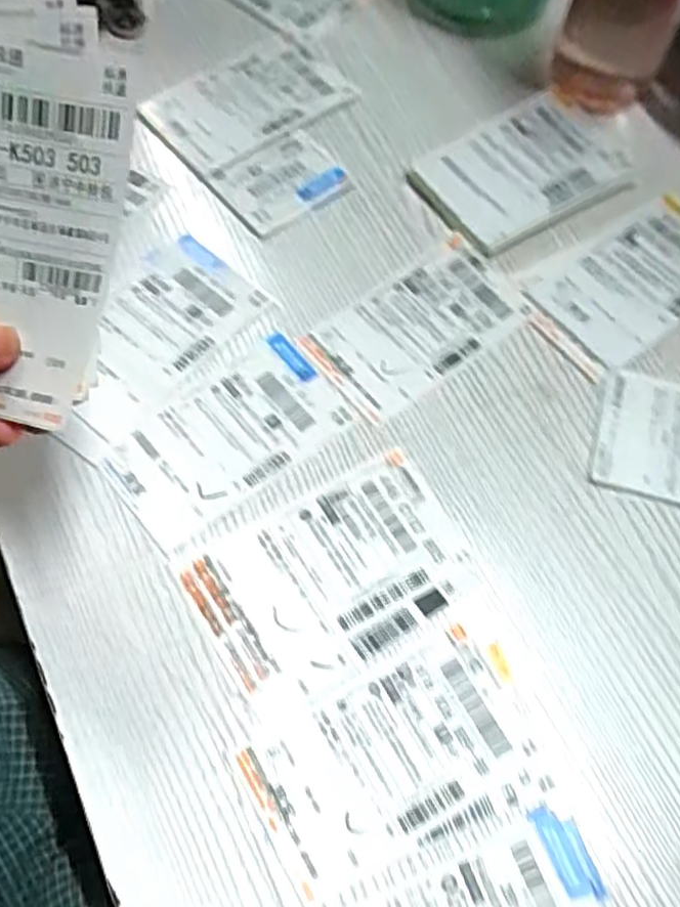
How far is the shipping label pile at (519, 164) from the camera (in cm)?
44.7
